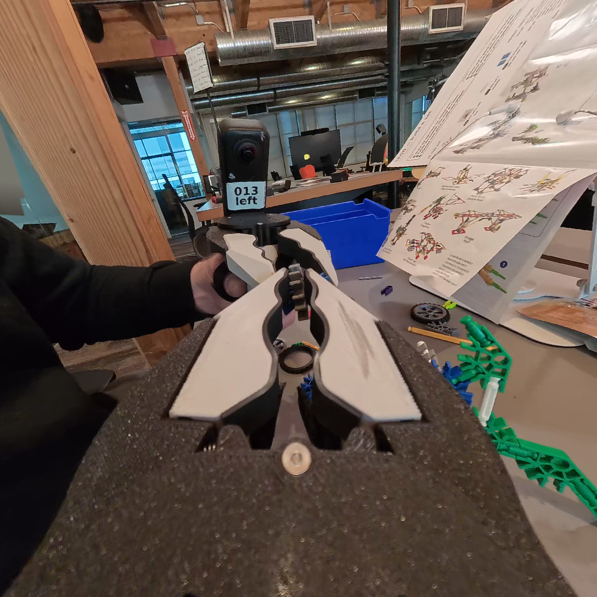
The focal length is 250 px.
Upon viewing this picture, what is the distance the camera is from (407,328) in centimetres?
31.6

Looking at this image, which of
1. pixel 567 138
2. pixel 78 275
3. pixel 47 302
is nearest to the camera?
pixel 567 138

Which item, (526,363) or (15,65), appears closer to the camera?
(526,363)

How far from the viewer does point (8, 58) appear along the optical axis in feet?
1.69

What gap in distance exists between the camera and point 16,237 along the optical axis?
0.29 metres

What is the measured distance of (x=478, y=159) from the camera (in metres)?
0.28

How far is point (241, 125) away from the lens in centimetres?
21.1

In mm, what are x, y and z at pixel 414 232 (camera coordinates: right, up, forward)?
(135, 77, 290)

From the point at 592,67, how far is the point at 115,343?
2.50m

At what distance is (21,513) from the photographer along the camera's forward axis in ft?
0.54

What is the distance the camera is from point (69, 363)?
1.79 meters

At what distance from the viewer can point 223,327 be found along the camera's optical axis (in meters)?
0.09

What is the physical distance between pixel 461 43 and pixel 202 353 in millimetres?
7750

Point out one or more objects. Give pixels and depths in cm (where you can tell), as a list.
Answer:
- black tyre ring (296, 358)
- propped instruction sheet (484, 210): 23.1 cm
- small grey gear (298, 292): 12.9 cm
- wheel (429, 312): 32.9 cm

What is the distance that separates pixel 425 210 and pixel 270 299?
0.27 meters

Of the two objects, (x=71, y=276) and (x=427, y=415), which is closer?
(x=427, y=415)

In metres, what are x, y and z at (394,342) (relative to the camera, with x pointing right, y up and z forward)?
(0.033, -0.015, 0.086)

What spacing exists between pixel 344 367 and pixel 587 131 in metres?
0.31
